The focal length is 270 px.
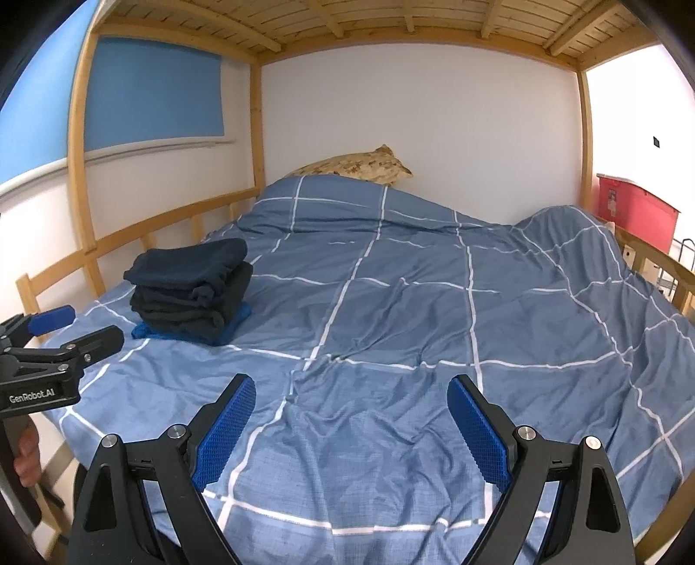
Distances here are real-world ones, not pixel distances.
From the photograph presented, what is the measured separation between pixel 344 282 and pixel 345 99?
112.7cm

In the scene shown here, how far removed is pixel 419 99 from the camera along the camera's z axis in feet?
3.42

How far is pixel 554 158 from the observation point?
94.9 cm

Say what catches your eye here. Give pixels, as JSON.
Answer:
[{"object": "red box", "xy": [634, 208]}]

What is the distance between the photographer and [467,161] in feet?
3.69

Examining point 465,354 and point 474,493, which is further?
point 465,354

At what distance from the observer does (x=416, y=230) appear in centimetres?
99.6

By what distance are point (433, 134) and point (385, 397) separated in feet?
4.17

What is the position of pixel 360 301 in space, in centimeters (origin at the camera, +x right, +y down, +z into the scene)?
(2.2, 0.5, 59.9)

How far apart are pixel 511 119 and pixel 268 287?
137.4 centimetres

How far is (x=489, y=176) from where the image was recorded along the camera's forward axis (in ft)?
3.66

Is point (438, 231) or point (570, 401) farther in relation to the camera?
point (438, 231)

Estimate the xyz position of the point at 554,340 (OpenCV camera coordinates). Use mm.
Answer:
(405, 82, 415)

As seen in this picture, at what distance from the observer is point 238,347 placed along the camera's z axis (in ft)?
1.49

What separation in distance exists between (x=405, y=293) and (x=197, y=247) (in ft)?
1.53

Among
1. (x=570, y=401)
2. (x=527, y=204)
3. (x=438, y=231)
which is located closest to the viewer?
(x=570, y=401)

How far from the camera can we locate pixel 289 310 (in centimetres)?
56.6

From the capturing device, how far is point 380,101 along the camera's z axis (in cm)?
109.9
